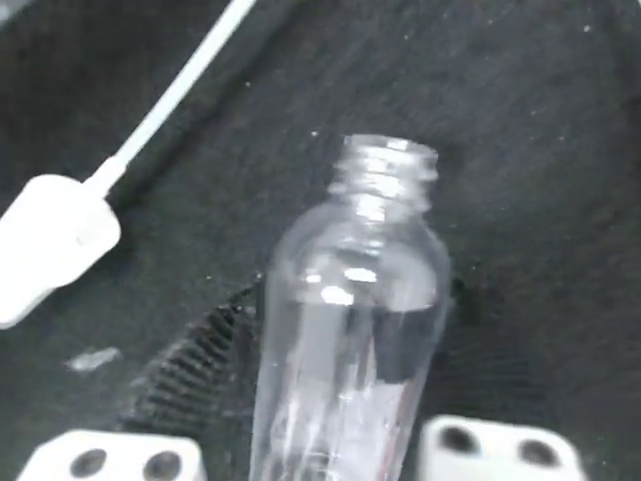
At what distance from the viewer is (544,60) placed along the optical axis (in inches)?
4.11

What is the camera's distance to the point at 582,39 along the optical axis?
103 millimetres

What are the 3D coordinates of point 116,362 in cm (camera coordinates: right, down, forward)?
(-6.0, 3.8, 13.9)

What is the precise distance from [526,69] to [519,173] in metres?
0.025

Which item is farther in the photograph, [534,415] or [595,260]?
[595,260]

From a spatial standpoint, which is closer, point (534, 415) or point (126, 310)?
point (534, 415)

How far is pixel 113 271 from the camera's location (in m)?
0.128

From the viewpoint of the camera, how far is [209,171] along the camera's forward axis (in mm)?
116

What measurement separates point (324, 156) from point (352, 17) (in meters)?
0.032

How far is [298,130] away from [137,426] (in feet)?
0.239

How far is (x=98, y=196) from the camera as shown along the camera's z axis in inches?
4.68

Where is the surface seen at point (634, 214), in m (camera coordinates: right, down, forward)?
(0.083, -0.006, 0.118)

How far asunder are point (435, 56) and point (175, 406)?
9.3 centimetres

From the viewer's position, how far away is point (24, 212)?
0.391 ft

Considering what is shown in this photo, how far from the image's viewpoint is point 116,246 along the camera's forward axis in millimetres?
125

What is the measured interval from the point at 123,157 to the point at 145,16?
0.034m

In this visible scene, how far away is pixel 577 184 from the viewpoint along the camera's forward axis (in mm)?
115

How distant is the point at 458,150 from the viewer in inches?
4.41

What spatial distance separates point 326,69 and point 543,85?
0.166ft

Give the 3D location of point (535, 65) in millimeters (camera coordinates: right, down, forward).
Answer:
(51, -39, 105)
